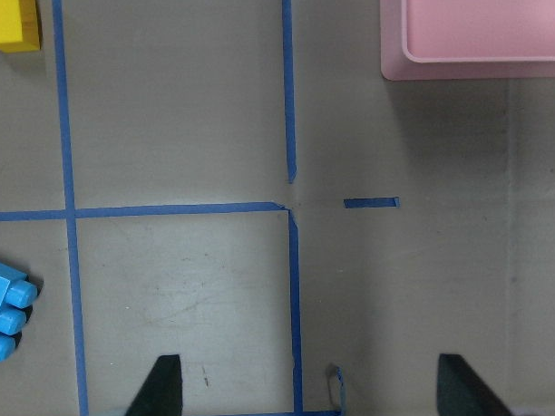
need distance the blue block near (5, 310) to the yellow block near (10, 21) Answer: approximately 29.1 cm
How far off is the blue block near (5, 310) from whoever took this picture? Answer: approximately 43.8 cm
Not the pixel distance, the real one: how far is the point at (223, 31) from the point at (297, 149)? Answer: approximately 14.6 cm
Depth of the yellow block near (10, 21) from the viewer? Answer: approximately 41.0 cm
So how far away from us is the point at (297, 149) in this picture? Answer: approximately 45.2 cm
